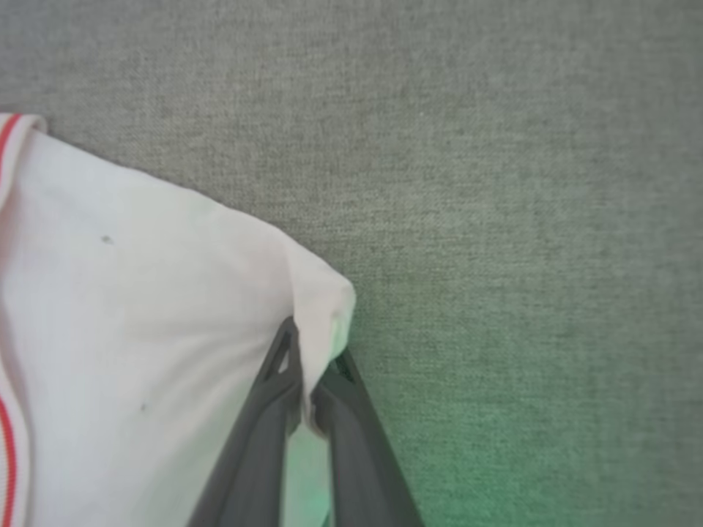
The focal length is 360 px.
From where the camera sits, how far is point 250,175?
9.4cm

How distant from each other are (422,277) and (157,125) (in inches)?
3.26

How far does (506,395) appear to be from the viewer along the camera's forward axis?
9.3 cm

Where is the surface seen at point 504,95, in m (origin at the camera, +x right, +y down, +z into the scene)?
(0.040, -0.044, 0.100)

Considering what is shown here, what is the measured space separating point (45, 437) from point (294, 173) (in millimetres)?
97

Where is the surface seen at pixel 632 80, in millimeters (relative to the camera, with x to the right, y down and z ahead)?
(74, -49, 103)

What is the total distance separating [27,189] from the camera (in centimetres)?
8.8

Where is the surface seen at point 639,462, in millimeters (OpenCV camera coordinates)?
(69, 48, 94)

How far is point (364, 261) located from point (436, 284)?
0.02 metres

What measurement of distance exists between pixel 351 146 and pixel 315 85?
2.0 centimetres

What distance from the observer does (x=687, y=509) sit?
0.09m

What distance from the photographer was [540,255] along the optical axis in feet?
0.32

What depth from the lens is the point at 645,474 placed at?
3.70 inches

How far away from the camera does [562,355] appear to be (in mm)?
95

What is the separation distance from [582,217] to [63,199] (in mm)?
136

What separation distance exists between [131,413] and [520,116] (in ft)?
0.41

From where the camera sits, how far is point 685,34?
0.11 metres

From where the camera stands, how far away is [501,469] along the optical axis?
3.63 inches
